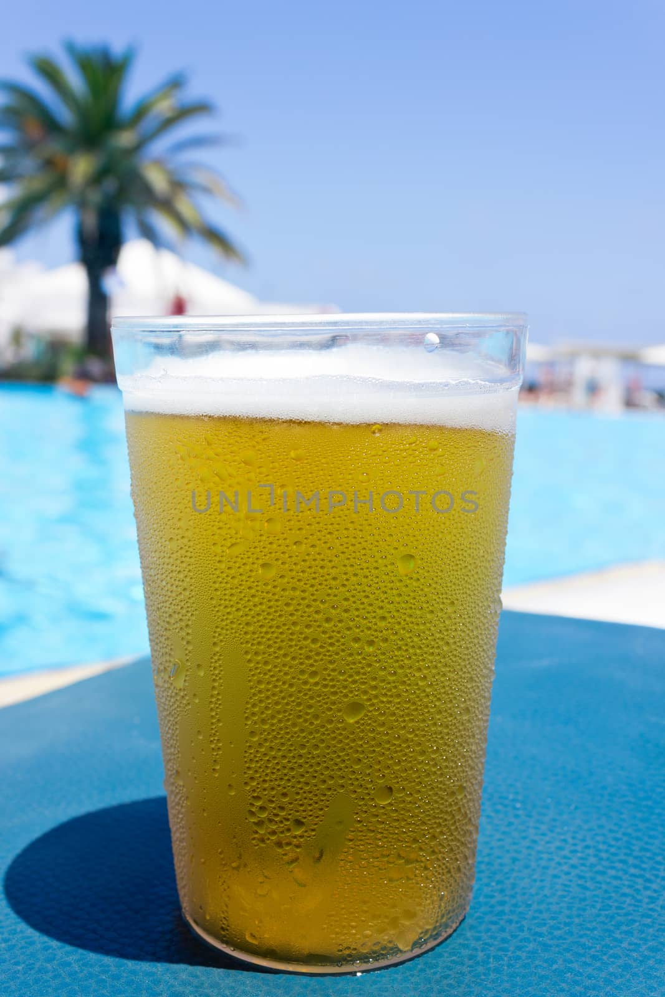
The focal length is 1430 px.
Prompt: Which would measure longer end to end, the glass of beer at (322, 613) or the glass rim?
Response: The glass of beer

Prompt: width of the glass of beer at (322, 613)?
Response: ~6.7 cm

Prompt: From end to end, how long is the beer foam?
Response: ~7.5 cm

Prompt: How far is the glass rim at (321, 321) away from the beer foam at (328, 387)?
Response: ~1.2 cm

